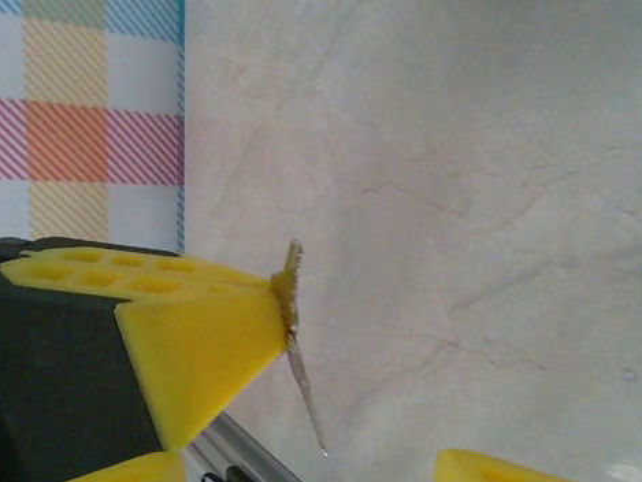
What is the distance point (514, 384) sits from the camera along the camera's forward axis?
252 mm

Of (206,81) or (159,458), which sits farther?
(206,81)

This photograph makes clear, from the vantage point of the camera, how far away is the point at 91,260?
0.443 ft

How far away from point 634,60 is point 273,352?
17.9cm

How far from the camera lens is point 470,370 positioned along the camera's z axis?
0.273 metres

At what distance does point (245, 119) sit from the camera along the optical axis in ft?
1.600

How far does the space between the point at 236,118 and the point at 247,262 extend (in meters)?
0.134

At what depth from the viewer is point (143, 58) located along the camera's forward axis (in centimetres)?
65.6

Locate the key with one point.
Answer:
(301, 371)

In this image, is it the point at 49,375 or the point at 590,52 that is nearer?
the point at 49,375

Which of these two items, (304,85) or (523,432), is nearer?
(523,432)

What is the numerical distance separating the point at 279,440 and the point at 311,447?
5.0 centimetres

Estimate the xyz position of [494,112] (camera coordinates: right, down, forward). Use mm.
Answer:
(82, -60, 261)

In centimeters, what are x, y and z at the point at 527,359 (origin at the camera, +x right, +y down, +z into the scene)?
(9.4, 5.4, 24.5)

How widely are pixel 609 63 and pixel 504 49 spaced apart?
5.3cm

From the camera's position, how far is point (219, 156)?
1.766 feet

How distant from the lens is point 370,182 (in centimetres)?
34.0

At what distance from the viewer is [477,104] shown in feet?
0.885
